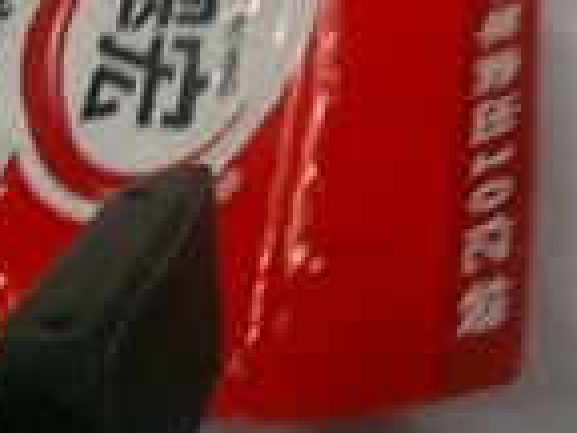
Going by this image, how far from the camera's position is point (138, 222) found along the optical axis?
0.282 ft

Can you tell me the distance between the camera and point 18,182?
0.170 meters

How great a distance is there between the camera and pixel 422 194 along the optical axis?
0.426 ft

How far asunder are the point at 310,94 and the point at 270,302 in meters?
0.037

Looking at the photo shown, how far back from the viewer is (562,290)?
131mm

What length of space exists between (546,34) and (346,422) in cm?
7.8

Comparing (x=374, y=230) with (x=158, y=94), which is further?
(x=158, y=94)

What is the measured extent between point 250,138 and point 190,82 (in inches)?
0.80

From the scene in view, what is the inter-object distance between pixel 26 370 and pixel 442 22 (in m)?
0.096

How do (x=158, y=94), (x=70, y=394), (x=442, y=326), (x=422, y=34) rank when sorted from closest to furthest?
(x=70, y=394) < (x=442, y=326) < (x=422, y=34) < (x=158, y=94)

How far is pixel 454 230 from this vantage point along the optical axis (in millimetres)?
124

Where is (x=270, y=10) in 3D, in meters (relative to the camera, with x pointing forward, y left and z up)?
(0.164, 0.003, 0.039)

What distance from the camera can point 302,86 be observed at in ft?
0.499

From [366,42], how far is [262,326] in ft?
0.169

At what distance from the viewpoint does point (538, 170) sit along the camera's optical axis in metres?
0.141

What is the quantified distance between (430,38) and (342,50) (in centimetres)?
1.7

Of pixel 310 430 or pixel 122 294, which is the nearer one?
pixel 122 294

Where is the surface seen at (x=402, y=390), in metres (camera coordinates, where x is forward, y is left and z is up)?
(0.121, -0.016, -0.024)

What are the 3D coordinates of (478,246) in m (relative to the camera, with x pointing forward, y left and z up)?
(0.120, -0.027, -0.004)

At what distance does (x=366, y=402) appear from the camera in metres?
0.124

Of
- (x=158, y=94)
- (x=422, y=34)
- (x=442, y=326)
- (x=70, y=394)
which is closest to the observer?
(x=70, y=394)

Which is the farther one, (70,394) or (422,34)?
(422,34)

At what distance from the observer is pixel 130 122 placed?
0.546ft
